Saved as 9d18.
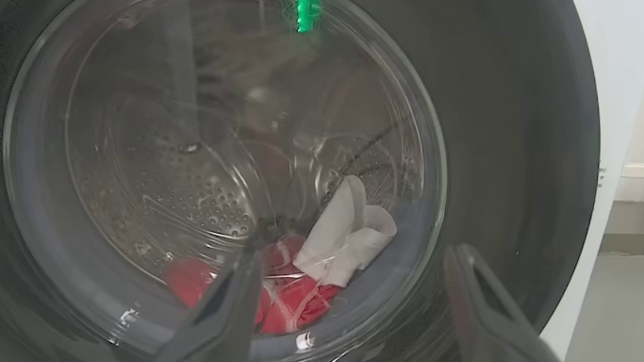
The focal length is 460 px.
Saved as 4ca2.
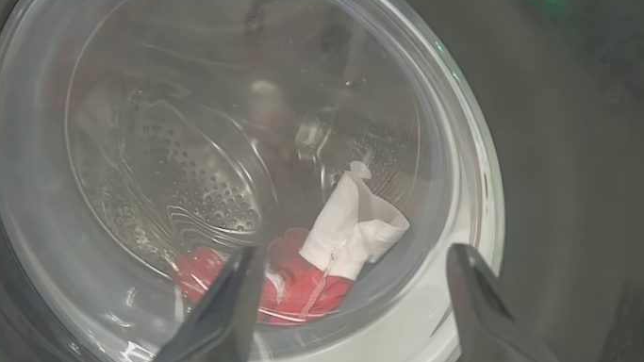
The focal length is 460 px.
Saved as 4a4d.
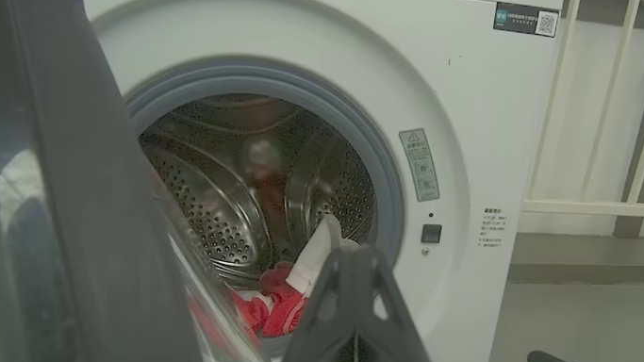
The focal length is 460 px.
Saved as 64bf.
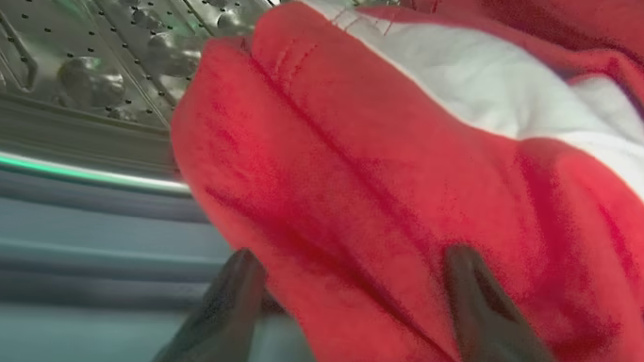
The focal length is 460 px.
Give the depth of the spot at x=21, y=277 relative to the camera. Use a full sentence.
The spot at x=21, y=277 lies at roughly 0.110 m from the camera.
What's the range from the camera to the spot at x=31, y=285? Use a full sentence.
The spot at x=31, y=285 has a depth from the camera of 0.110 m.
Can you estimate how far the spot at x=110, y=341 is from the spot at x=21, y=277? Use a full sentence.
Between the spot at x=21, y=277 and the spot at x=110, y=341, the distance is 0.026 m.
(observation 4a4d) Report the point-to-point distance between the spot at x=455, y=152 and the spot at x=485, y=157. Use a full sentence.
A straight line from the spot at x=455, y=152 to the spot at x=485, y=157 would be 0.031 m long.
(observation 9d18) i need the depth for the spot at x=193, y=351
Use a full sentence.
Seen from the camera, the spot at x=193, y=351 lies at a depth of 0.078 m.
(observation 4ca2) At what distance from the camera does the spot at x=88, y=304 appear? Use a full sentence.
Measured from the camera, the spot at x=88, y=304 is 0.358 m away.
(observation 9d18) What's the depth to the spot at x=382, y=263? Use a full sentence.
The camera is separated from the spot at x=382, y=263 by 0.409 m.
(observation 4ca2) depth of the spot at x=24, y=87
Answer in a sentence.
The camera's distance to the spot at x=24, y=87 comes out to 0.311 m.
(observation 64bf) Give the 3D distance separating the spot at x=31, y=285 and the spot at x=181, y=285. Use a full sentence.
Between the spot at x=31, y=285 and the spot at x=181, y=285, the distance is 0.034 m.
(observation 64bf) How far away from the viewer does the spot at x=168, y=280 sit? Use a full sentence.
Seen from the camera, the spot at x=168, y=280 lies at a depth of 0.120 m.
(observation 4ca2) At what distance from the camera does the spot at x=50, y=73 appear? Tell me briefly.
The depth of the spot at x=50, y=73 is 0.318 m.
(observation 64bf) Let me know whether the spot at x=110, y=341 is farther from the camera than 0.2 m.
no
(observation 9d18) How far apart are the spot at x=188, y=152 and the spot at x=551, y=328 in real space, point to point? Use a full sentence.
The straight-line distance between the spot at x=188, y=152 and the spot at x=551, y=328 is 0.361 m.
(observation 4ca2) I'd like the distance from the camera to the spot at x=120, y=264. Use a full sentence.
The picture puts the spot at x=120, y=264 at a depth of 0.397 m.
